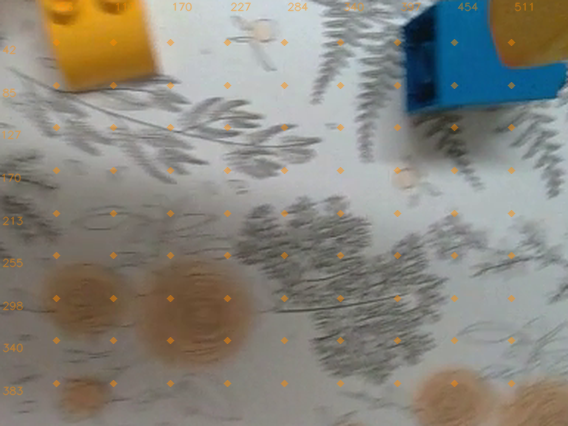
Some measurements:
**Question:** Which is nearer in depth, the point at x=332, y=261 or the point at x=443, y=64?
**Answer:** the point at x=443, y=64

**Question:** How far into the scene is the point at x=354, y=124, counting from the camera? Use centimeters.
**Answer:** 21.5 centimeters

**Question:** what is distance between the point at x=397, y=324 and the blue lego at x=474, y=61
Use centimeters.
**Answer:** 9.7 centimeters

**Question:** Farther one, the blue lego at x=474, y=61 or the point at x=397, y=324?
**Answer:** the point at x=397, y=324

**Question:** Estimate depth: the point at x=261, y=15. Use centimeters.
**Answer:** 20.7 centimeters

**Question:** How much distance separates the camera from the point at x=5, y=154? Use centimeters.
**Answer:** 19.8 centimeters

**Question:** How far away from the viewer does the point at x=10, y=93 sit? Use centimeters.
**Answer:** 19.7 centimeters

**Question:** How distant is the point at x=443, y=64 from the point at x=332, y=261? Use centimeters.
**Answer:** 7.7 centimeters

